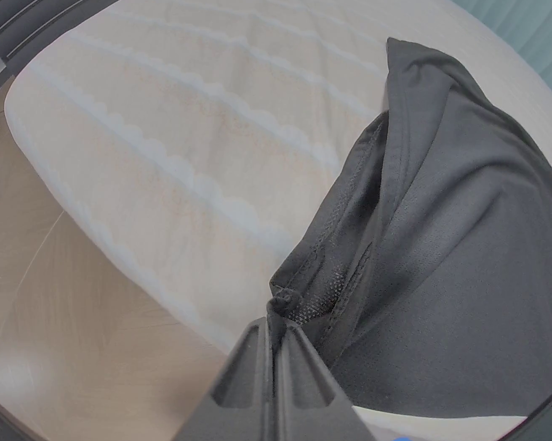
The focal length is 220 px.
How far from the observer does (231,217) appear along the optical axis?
14.1 cm

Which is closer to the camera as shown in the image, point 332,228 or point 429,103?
point 332,228

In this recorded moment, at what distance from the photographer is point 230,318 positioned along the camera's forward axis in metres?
0.128

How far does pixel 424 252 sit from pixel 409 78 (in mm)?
176

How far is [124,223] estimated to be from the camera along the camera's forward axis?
0.438 ft

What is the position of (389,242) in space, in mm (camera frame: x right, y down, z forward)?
(70, 14, 126)

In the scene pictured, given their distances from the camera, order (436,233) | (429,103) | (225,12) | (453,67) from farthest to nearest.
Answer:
(225,12) → (453,67) → (429,103) → (436,233)

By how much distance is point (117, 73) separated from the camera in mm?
168

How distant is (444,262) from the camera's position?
127mm

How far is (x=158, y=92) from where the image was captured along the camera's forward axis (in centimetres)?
16.4

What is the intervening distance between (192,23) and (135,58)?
0.091 metres

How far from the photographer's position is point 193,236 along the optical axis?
136 millimetres

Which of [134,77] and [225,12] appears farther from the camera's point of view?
[225,12]

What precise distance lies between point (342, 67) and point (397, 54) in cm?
7.4

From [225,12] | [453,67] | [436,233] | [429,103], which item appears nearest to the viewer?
[436,233]

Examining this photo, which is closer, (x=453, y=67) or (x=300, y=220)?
(x=300, y=220)

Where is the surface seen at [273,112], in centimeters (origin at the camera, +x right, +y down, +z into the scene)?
(-0.2, -9.0, 16.9)

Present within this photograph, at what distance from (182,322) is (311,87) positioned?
22.0 centimetres

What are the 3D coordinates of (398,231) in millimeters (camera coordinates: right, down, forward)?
(77, 7, 128)

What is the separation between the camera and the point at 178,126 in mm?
156

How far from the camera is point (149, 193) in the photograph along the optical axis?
0.458 ft

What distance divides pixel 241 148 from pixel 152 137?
0.074 metres

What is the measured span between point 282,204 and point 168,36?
24.8cm
